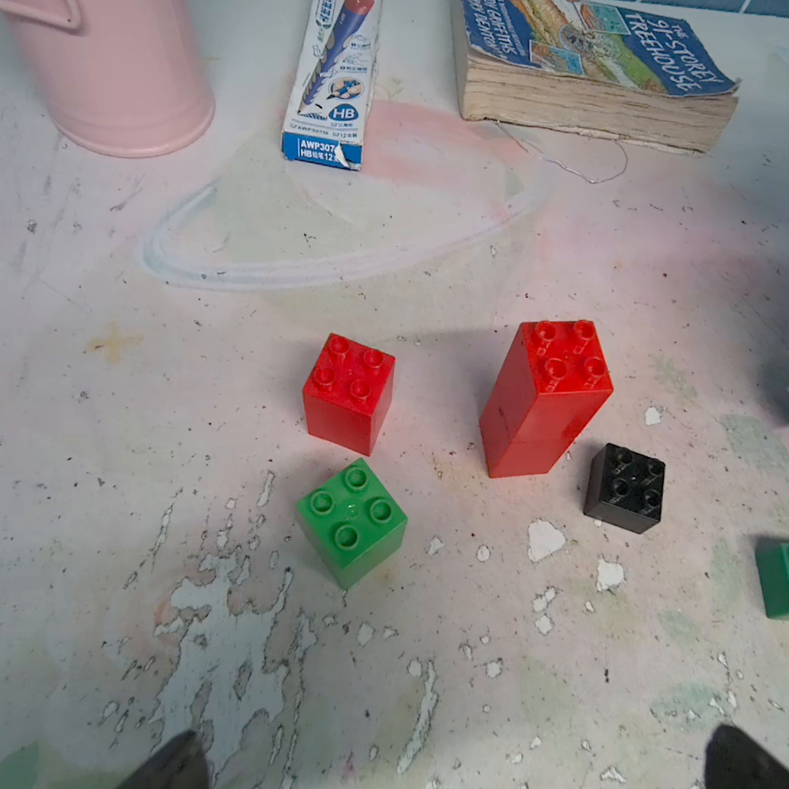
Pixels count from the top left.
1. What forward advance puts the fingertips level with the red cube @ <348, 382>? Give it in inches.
5.8 inches
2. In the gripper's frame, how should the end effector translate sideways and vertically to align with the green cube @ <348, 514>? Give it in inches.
Left: 1.7 inches, down: 1.0 inches
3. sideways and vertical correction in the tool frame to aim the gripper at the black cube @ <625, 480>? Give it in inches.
Right: 3.2 inches, down: 1.4 inches
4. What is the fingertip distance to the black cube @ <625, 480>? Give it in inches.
6.8 inches
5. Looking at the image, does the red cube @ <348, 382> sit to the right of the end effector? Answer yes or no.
No
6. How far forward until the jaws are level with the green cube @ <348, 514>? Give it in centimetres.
10.5 centimetres
